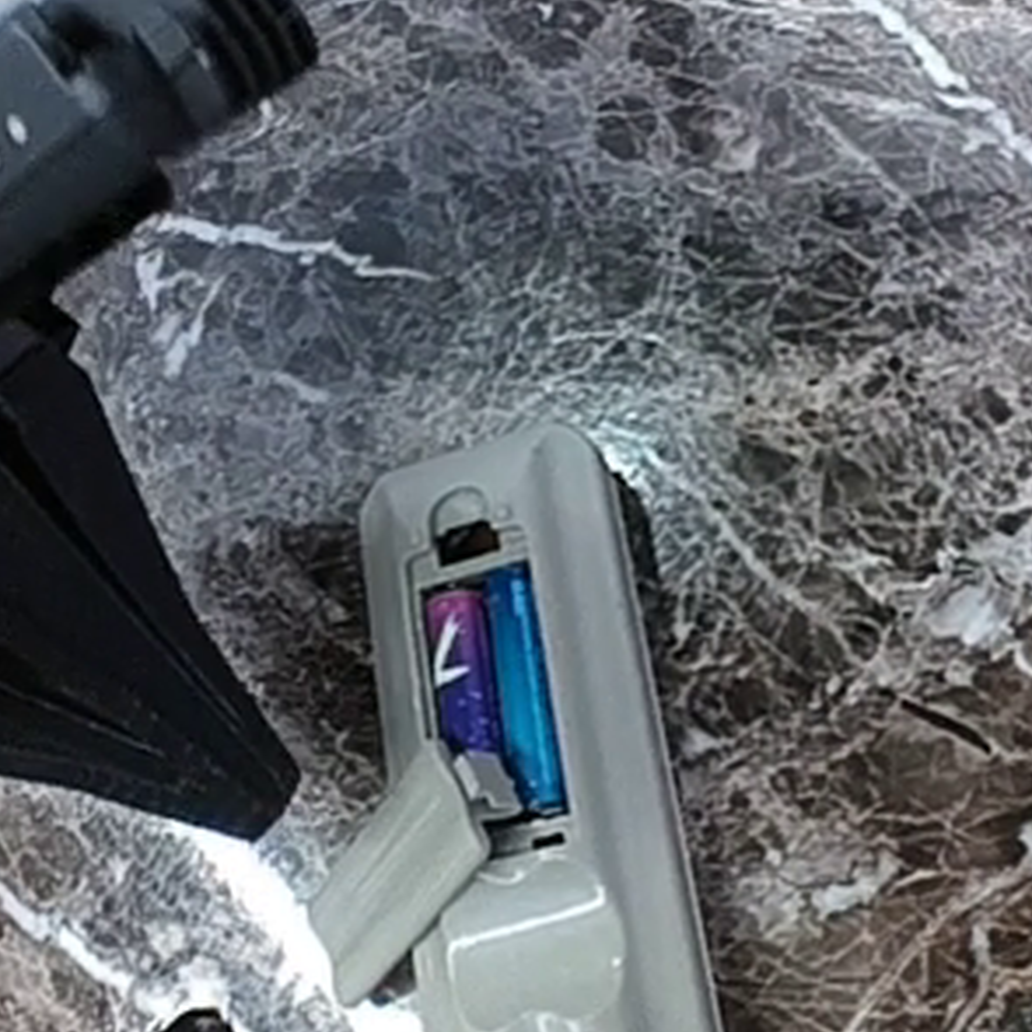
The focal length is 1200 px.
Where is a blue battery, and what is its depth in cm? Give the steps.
Position in the image: (522, 666)
Endpoints: (505, 567), (541, 813)
Apparent span = √((541 - 505)² + (813 - 567)²) = 249 px
Physical span ≈ 4.3 cm
Distance from the camera = focal length × physical span / apparent span = 1200 × 4.3 / 249 = 20.7 cm
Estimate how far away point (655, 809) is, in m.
0.19
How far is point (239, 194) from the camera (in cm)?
29.4
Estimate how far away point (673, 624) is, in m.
0.22
